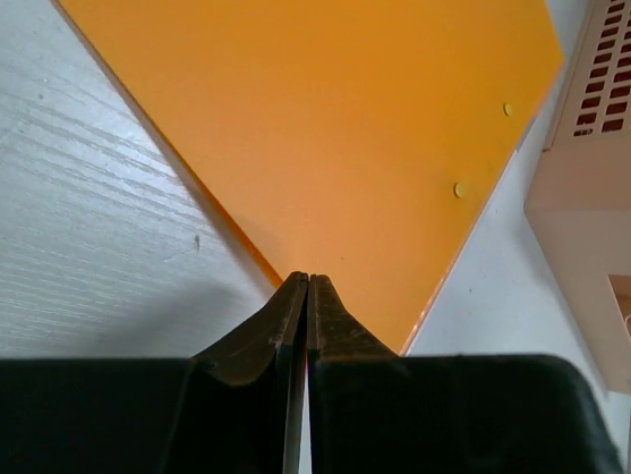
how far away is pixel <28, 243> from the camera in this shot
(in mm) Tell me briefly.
From the lens, pixel <28, 243> is about 118 millimeters away.
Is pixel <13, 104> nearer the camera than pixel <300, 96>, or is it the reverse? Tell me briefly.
Measured from the camera, the closer of pixel <13, 104> and pixel <300, 96> is pixel <13, 104>.
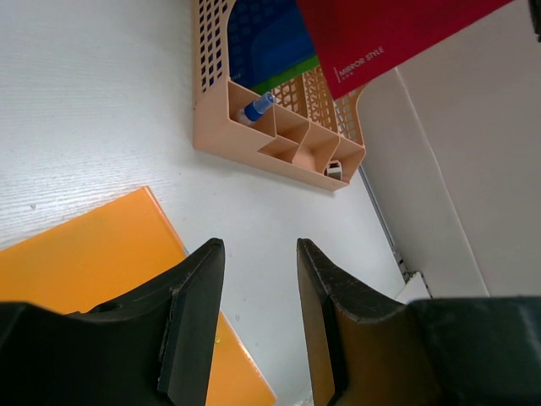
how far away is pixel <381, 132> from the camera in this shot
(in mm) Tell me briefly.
From the lens, pixel <381, 132> is about 799 millimeters away.
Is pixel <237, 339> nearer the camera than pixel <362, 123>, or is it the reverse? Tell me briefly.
Measured from the camera, the closer of pixel <237, 339> and pixel <362, 123> is pixel <237, 339>.
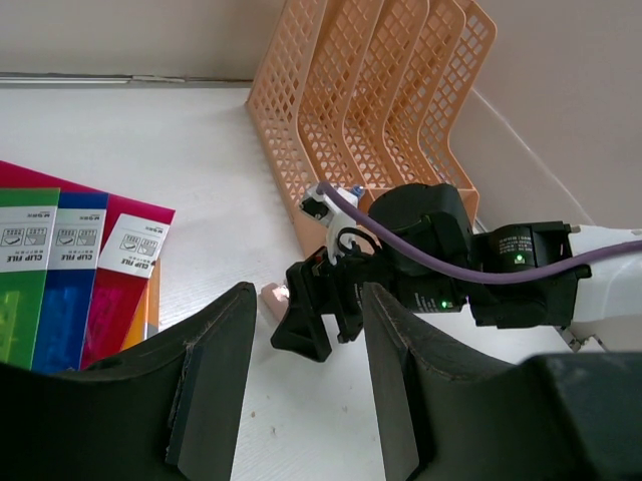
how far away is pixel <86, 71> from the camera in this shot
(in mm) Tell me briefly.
From the lens, pixel <86, 71> is about 560 millimeters away.
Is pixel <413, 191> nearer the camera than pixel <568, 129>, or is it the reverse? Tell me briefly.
Measured from the camera, the closer of pixel <413, 191> and pixel <568, 129> is pixel <413, 191>.
